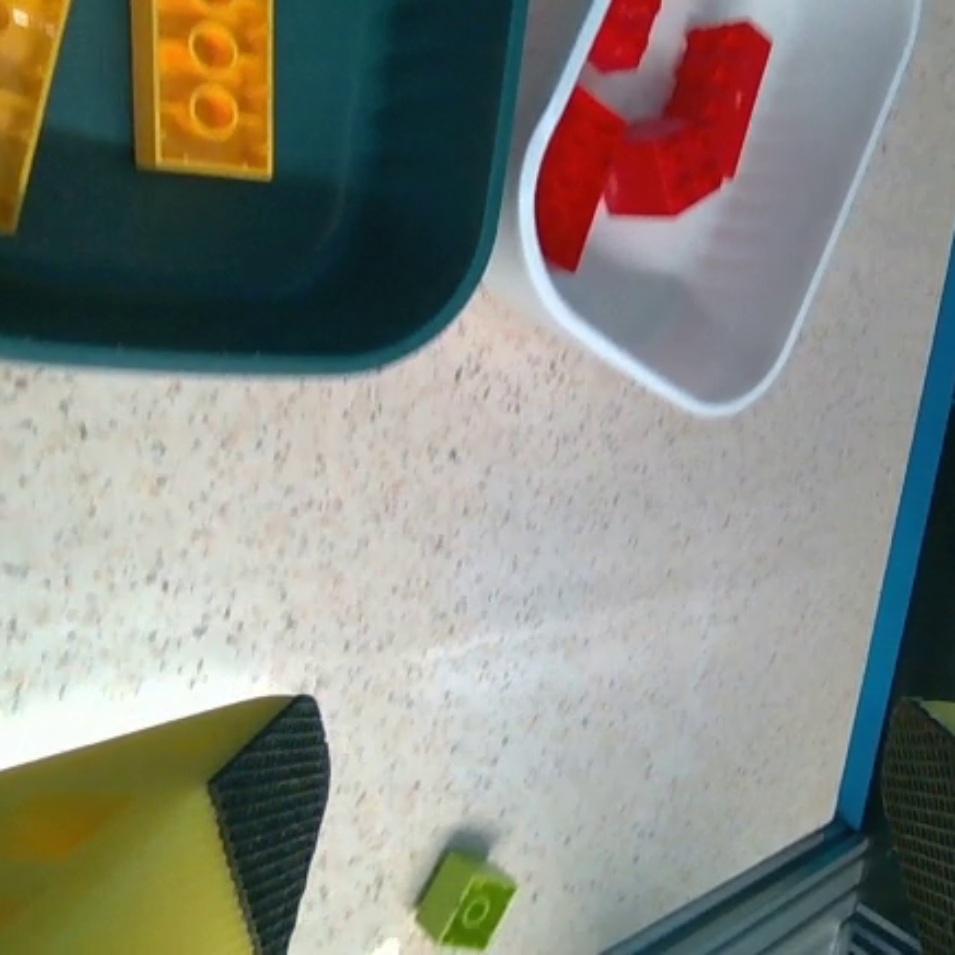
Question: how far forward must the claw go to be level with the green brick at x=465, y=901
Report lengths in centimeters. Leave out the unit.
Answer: 16.7

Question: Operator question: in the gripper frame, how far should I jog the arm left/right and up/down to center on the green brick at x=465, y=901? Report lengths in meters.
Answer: 0.060 to the left, 0.280 down

